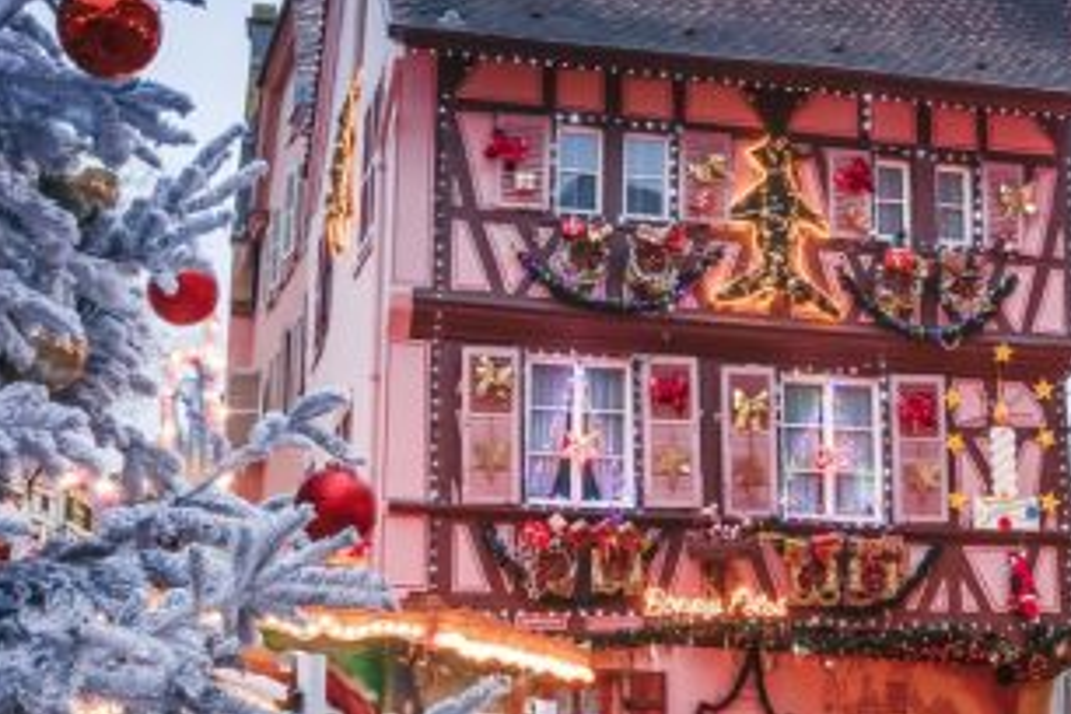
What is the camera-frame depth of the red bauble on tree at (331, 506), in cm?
718.8
